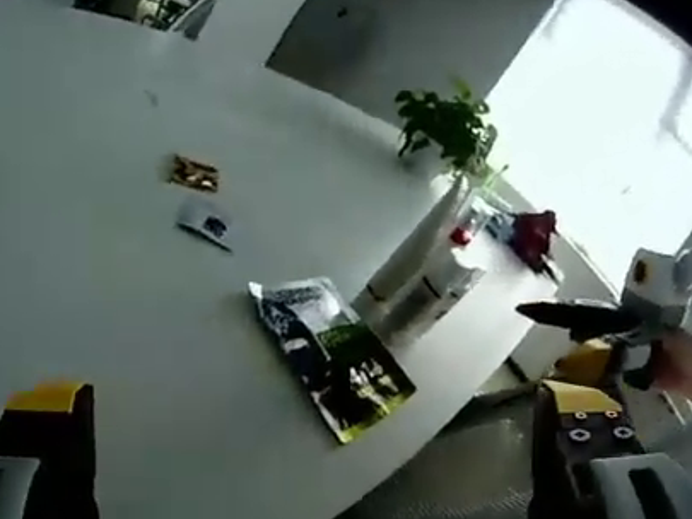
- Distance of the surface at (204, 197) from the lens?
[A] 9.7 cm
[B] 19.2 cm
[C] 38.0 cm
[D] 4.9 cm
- [C] 38.0 cm
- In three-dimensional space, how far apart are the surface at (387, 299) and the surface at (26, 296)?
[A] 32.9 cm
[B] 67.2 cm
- [A] 32.9 cm
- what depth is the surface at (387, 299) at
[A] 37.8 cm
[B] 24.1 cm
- [A] 37.8 cm
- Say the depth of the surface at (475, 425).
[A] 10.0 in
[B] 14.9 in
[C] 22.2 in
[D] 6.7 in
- [B] 14.9 in
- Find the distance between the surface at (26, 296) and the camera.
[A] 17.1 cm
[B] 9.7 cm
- [A] 17.1 cm
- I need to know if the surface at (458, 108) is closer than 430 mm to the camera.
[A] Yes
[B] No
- [B] No
